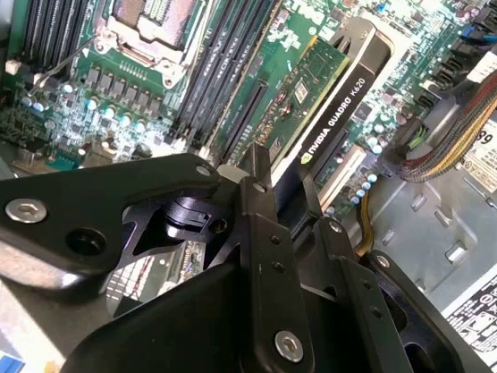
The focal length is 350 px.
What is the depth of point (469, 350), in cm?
9.1
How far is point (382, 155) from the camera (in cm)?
31.5
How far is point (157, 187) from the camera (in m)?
0.094
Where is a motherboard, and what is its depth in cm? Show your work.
Location: (132, 67)
Endpoints: (3, 95), (431, 95)
Size in pixels = 431 − 3 = 428 px
True size ≈ 35.3 cm
Depth = focal length × true size / size in pixels = 350 × 35.3 / 428 = 28.9 cm
